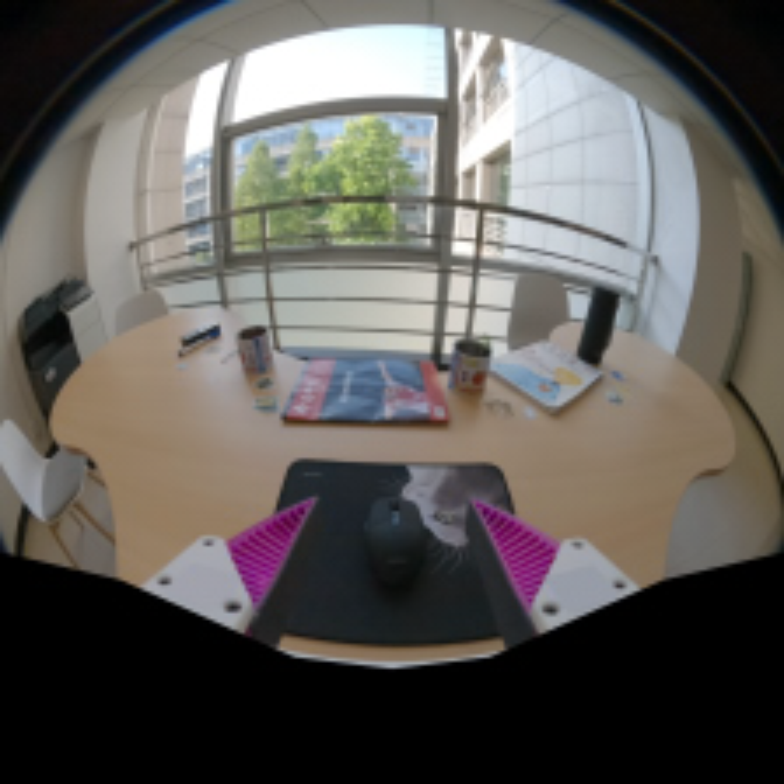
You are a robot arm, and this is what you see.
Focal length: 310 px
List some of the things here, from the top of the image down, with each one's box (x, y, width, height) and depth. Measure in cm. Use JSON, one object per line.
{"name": "white chair", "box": [508, 273, 62, 77], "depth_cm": 135.0}
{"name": "black bottle", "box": [578, 287, 42, 77], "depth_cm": 62.4}
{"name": "mug", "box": [238, 326, 35, 48], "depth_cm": 59.5}
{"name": "white book", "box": [490, 340, 112, 73], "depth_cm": 63.1}
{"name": "mug", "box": [448, 340, 42, 52], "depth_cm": 52.8}
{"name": "red and blue magazine", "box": [284, 360, 164, 64], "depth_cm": 56.3}
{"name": "black mouse pad", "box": [276, 462, 238, 182], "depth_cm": 25.5}
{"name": "black computer mouse", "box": [364, 497, 63, 91], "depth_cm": 28.6}

